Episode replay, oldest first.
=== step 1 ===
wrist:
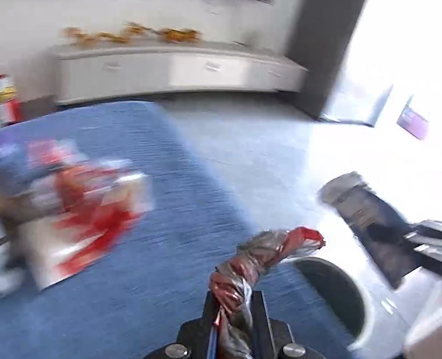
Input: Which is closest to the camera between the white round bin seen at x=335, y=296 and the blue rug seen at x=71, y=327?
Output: The blue rug
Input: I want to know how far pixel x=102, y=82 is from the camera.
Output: 135 cm
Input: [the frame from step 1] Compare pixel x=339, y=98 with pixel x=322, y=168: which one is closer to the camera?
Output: Pixel x=322, y=168
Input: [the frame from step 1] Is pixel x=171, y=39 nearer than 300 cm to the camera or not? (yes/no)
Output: Yes
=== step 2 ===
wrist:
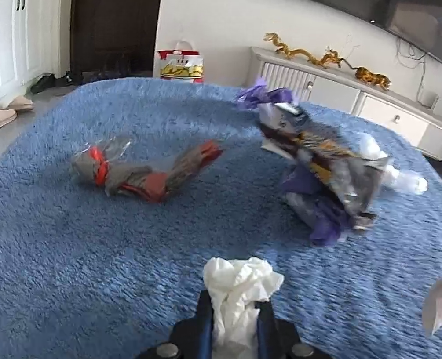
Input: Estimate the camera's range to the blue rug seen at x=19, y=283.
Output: 12 cm
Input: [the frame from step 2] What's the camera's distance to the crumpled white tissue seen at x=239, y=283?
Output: 11 cm
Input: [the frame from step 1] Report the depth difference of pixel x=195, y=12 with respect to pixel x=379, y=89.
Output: -57 cm
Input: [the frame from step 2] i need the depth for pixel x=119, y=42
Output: 208 cm
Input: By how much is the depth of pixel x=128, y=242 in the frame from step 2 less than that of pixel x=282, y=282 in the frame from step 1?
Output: 8 cm
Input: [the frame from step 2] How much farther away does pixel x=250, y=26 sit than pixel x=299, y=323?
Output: 133 cm
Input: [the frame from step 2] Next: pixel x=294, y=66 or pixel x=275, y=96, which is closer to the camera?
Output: Pixel x=275, y=96
